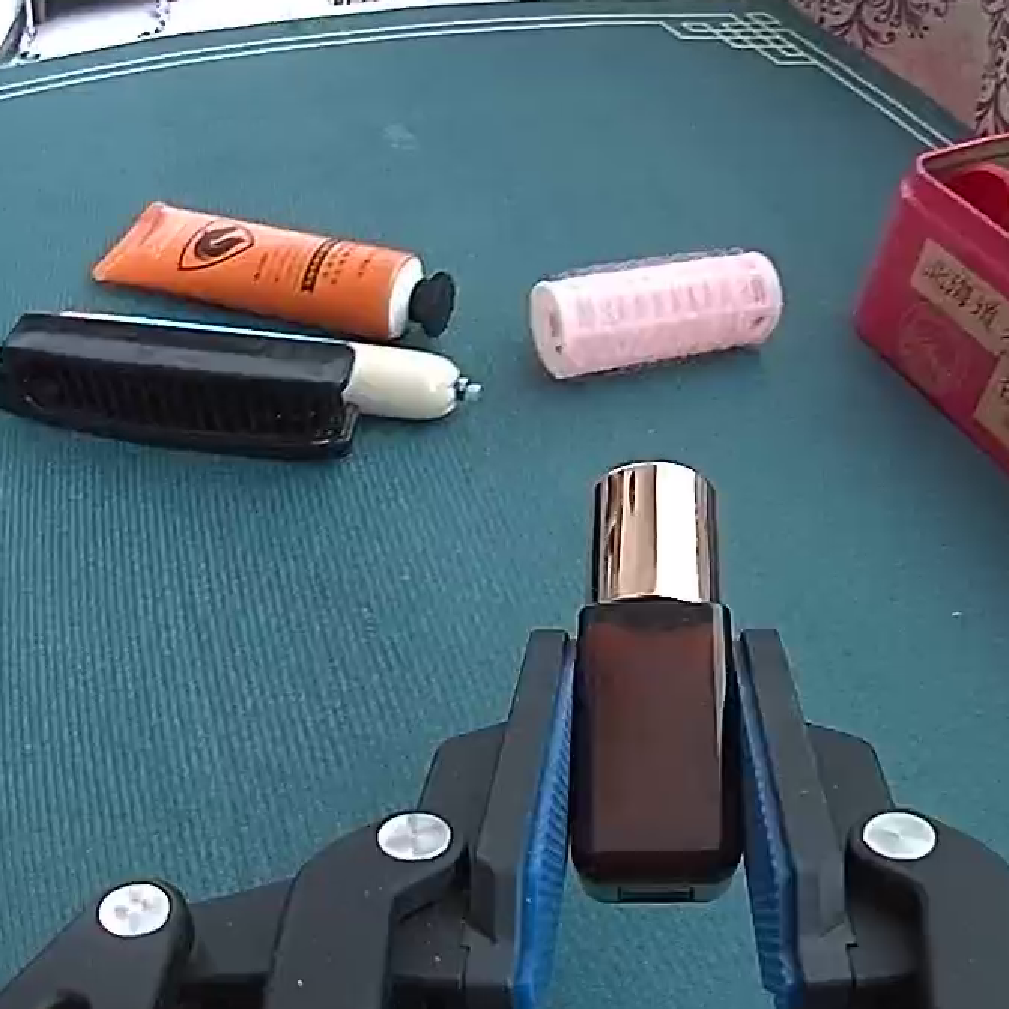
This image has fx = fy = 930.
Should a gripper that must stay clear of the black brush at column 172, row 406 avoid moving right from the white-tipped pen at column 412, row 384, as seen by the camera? no
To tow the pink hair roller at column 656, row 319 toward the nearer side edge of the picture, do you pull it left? no
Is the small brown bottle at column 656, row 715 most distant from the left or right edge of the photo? left
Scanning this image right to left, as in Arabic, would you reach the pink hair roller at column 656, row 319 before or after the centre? before
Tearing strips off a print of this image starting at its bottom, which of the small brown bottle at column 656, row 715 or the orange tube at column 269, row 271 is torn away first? the small brown bottle
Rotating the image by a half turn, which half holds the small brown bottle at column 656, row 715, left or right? left
